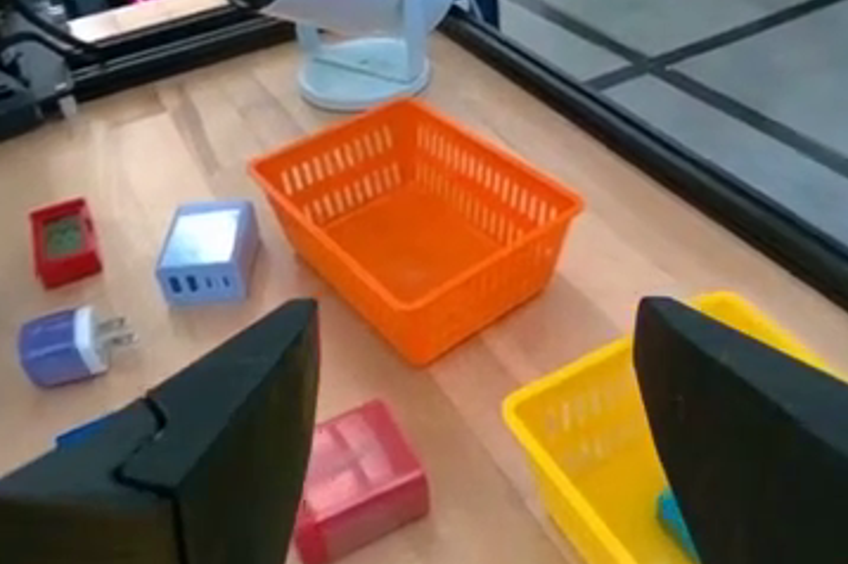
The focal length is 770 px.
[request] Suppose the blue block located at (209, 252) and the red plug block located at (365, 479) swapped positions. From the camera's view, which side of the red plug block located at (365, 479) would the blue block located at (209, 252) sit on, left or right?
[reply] right
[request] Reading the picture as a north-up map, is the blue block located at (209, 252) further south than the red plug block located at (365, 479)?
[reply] no
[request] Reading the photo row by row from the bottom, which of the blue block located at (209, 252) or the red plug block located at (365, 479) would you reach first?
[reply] the red plug block
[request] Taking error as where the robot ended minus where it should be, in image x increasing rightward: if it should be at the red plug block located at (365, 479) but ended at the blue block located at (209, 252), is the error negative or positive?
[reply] negative
